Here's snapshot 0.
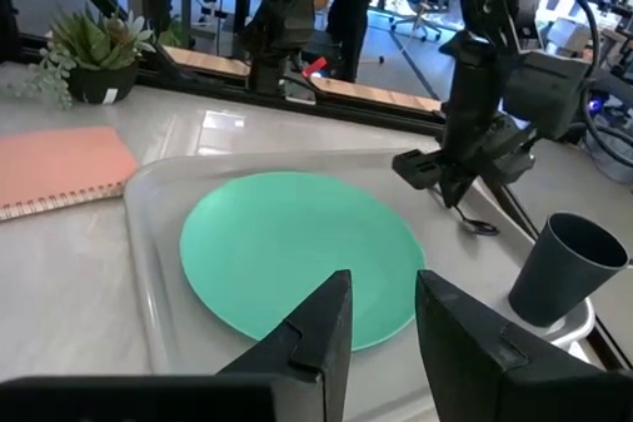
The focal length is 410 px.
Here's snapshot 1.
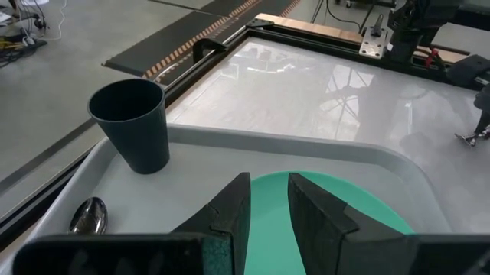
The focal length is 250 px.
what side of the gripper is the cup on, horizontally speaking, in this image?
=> left
